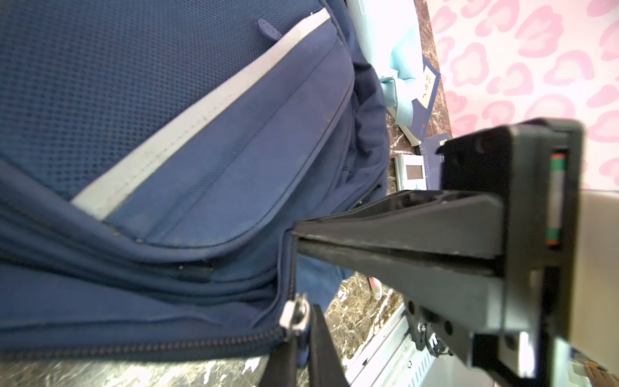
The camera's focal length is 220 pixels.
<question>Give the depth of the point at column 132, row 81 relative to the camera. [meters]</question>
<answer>roughly 0.080 meters</answer>
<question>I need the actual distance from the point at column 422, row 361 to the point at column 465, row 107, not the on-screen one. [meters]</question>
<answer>roughly 0.561 meters</answer>
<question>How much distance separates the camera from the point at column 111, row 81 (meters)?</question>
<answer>roughly 0.077 meters</answer>
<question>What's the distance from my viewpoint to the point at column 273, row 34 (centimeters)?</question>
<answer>roughly 12.7 centimeters</answer>
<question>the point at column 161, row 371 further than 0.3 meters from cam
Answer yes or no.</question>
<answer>no</answer>
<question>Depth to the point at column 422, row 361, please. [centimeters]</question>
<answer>roughly 35.9 centimeters</answer>
